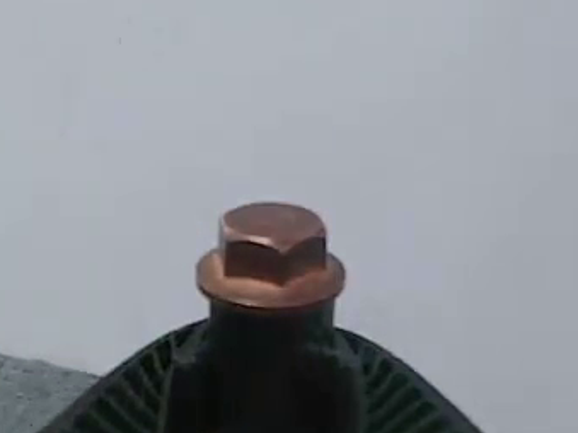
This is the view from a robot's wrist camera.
checking depth order, pixel [556, 157] or pixel [43, 237] nearer the camera?
The nearer to the camera, of pixel [556, 157] and pixel [43, 237], is pixel [556, 157].

Is pixel [420, 392] or is pixel [415, 140] the farther one from the camera?
Of pixel [420, 392] and pixel [415, 140], the more distant from the viewpoint is pixel [415, 140].

Pixel [427, 350]: less than 20 cm from camera?
No

Less than 28 cm from the camera: is that where pixel [355, 203] is?
No

